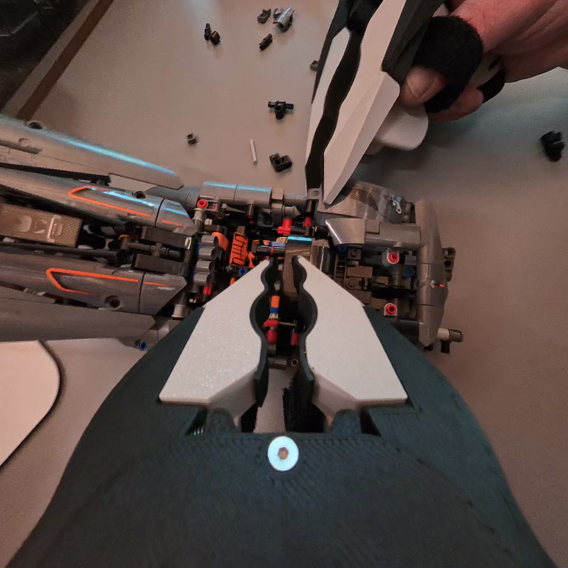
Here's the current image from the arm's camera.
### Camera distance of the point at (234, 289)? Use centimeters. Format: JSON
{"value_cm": 10.4}

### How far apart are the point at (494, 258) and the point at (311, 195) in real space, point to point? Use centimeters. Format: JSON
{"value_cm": 14.4}

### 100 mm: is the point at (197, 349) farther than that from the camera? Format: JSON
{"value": false}

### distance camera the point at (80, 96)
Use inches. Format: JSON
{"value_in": 10.4}

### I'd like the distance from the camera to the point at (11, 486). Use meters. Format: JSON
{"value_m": 0.187}

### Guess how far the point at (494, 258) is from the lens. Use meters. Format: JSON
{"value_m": 0.179}

